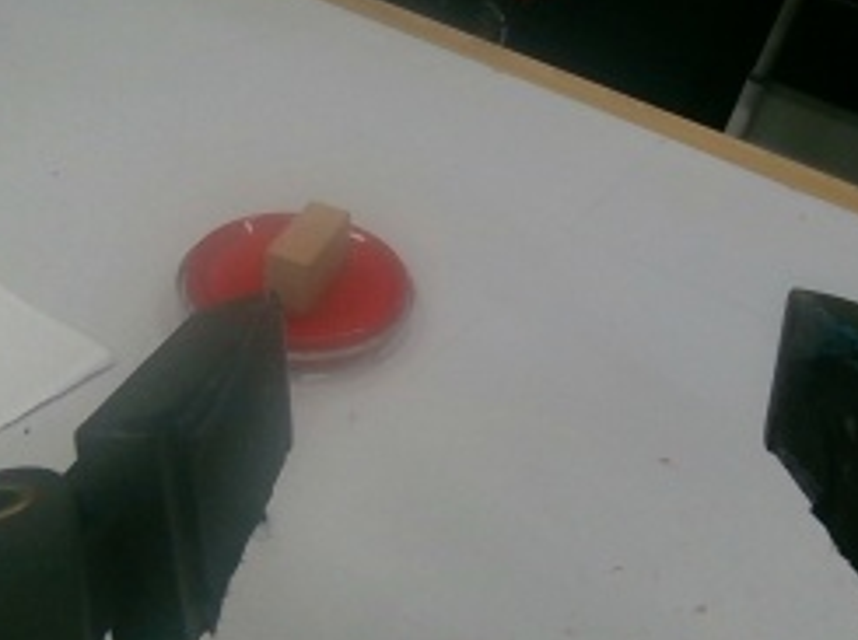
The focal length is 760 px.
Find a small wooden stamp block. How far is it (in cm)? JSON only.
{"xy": [306, 253], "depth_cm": 23.7}
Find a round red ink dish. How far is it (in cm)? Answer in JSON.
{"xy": [369, 292], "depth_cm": 26.5}
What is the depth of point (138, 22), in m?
0.447
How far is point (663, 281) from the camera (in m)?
0.337
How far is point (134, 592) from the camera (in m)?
0.066
